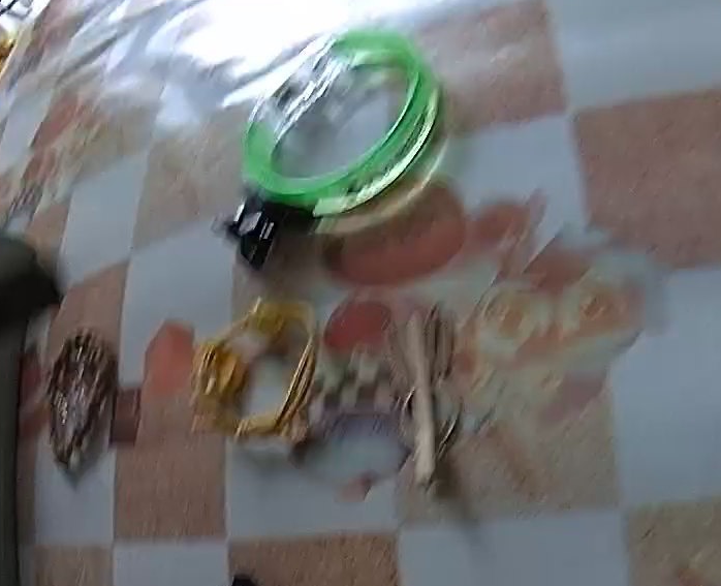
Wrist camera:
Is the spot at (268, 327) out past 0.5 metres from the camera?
no
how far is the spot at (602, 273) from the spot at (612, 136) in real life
0.049 metres
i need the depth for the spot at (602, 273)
0.175 metres
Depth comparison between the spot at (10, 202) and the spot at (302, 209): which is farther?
the spot at (10, 202)
